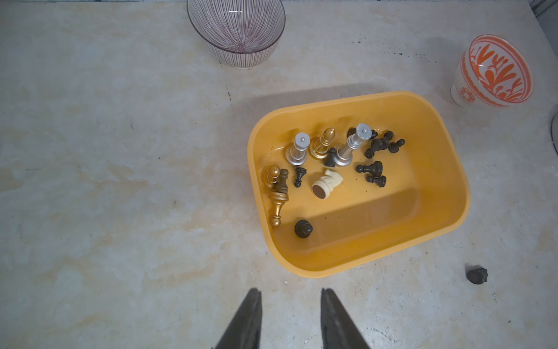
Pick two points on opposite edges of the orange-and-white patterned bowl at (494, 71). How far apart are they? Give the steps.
Actual size: about 11.5 cm
Edge pixels: (492, 34), (492, 106)
Size in pixels = 106 - 34 = 72 px
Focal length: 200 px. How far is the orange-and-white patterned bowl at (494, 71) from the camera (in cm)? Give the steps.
Distance from the camera = focal length * actual size / size in pixels = 200 * 11.5 / 72 = 31.9 cm
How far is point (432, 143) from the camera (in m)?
0.248
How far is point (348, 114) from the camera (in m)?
0.237
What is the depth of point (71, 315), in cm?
18.9
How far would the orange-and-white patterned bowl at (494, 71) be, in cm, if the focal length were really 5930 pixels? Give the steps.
Distance from the camera = focal length * actual size / size in pixels = 5930 * 11.5 / 72 = 947.2 cm
